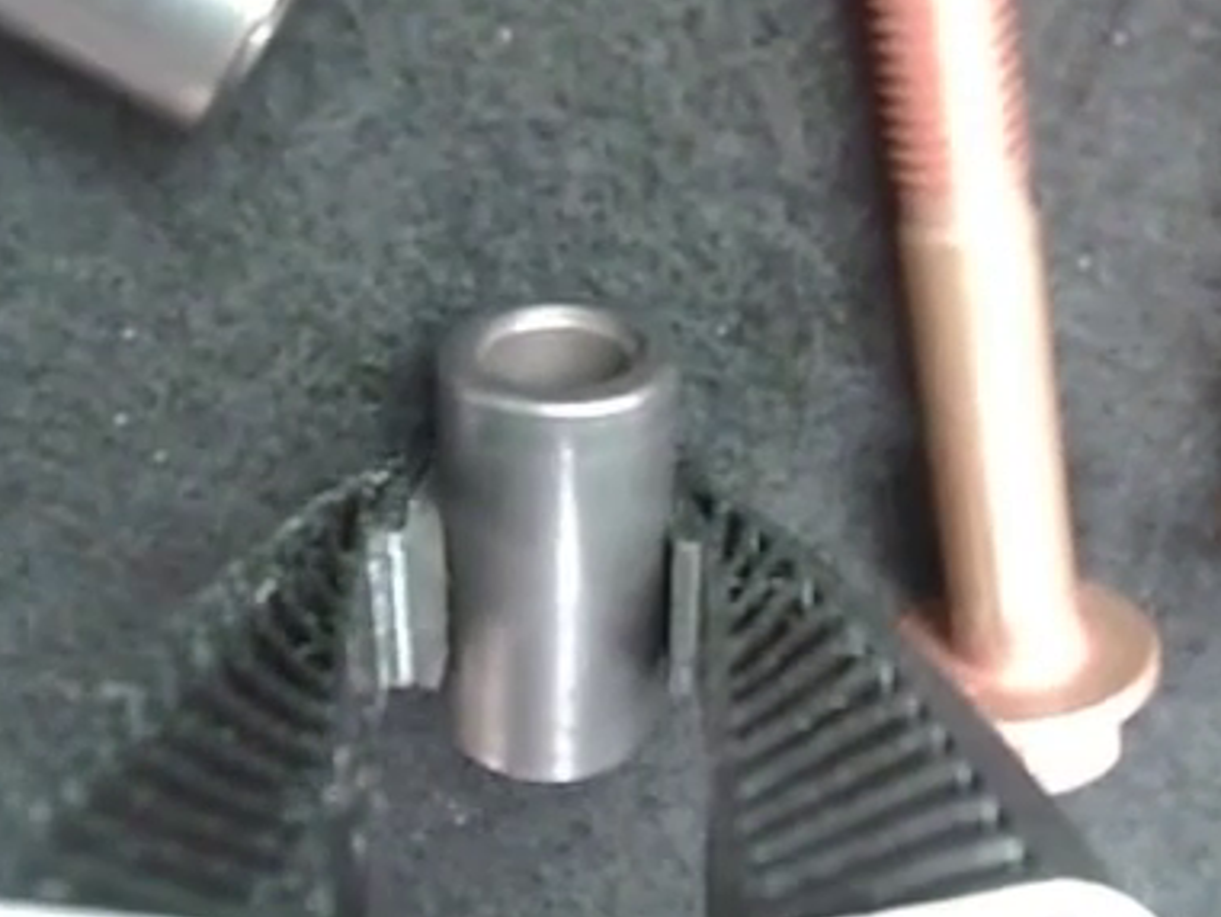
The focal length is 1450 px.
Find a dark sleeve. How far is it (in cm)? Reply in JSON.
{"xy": [556, 492], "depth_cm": 11.1}
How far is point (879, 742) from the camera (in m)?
0.095
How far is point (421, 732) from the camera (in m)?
0.145
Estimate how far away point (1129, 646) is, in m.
0.127
